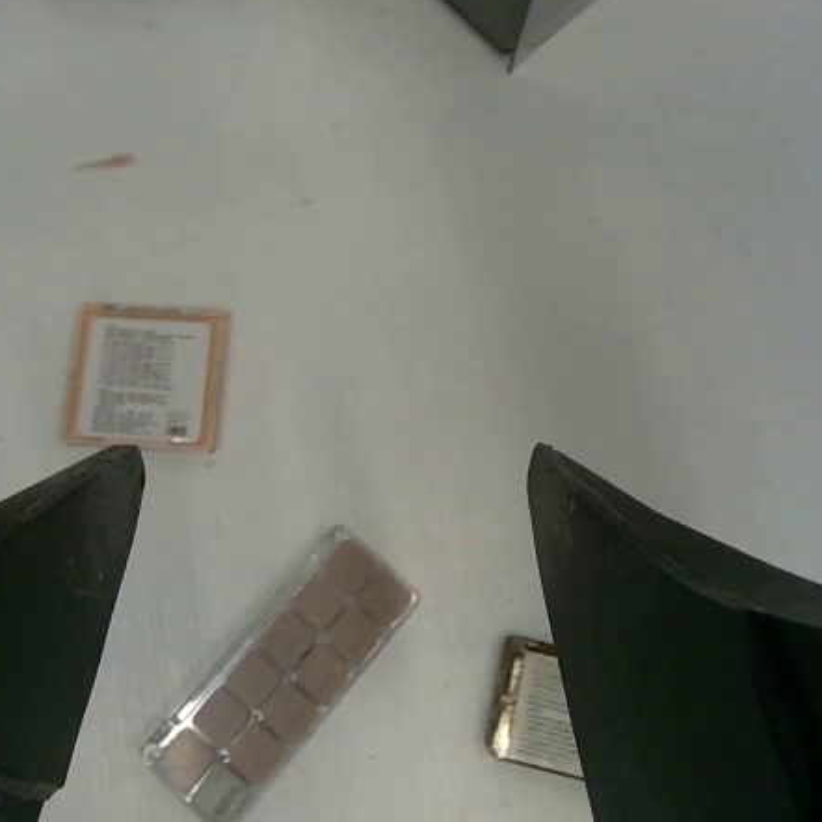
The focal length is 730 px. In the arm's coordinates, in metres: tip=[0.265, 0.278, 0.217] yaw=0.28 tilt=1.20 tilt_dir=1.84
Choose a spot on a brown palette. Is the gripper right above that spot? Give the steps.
Brown palette: at (324, 625)
Where the gripper would land: (339, 550)
Offset right in the image ≈ -0.006 m
Offset up in the image ≈ -0.033 m
Image right, in the arm's axes = (cos(yaw), sin(yaw)) = (cos(0.28), sin(0.28)) = (0.961, 0.276)
Image up, in the arm's axes = (-sin(yaw), cos(yaw)) = (-0.276, 0.961)
Move = offset right × image right + offset up × image up = -0.006 × (0.961, 0.276) + (-0.033) × (-0.276, 0.961) = (0.003, -0.033) m
Goal = tip + move = (0.265, 0.278) + (0.003, -0.033) = (0.268, 0.245) m
Length of the move = √(0.003² + (-0.033)²) = 0.033 m
Lined up (within 0.02 m)? 0.033 ≥ 0.02, so no
